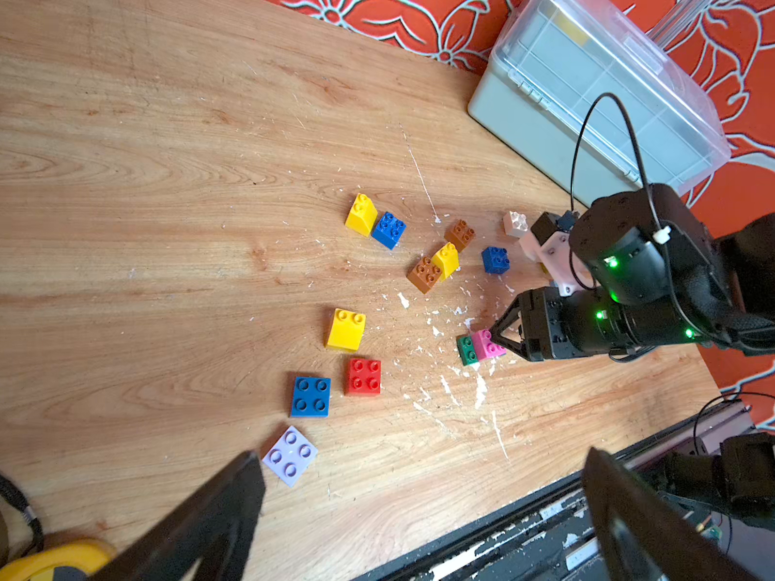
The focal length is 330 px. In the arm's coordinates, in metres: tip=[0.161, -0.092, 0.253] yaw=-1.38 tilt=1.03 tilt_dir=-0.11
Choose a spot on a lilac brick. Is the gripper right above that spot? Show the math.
Lilac brick: at (294, 452)
Spot straight below the gripper: (306, 467)
Error right in the image ≈ -0.010 m
Error up in the image ≈ 0.009 m
Image right, in the arm's axes = (cos(yaw), sin(yaw)) = (cos(-1.38), sin(-1.38)) = (0.190, -0.982)
Image up, in the arm's axes = (-sin(yaw), cos(yaw)) = (0.982, 0.190)
Move = error right * image right + error up * image up = -0.010 * (0.190, -0.982) + 0.009 * (0.982, 0.190) = (0.007, 0.012) m
Target = tip + move = (0.161, -0.092) + (0.007, 0.012) = (0.168, -0.080) m
Distance to move = sqrt(0.007^2 + 0.012^2) = 0.014 m
Lined up (within 0.02 m)? 0.014 < 0.02, so yes
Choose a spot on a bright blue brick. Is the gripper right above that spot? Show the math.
Bright blue brick: at (313, 388)
Spot straight below the gripper: (306, 467)
Error right in the image ≈ -0.002 m
Error up in the image ≈ 0.059 m
Image right, in the arm's axes = (cos(yaw), sin(yaw)) = (cos(-1.38), sin(-1.38)) = (0.190, -0.982)
Image up, in the arm's axes = (-sin(yaw), cos(yaw)) = (0.982, 0.190)
Move = error right * image right + error up * image up = -0.002 * (0.190, -0.982) + 0.059 * (0.982, 0.190) = (0.058, 0.013) m
Target = tip + move = (0.161, -0.092) + (0.058, 0.013) = (0.219, -0.079) m
Distance to move = sqrt(0.058^2 + 0.013^2) = 0.059 m
Lined up (within 0.02 m)? 0.059 >= 0.02, so no
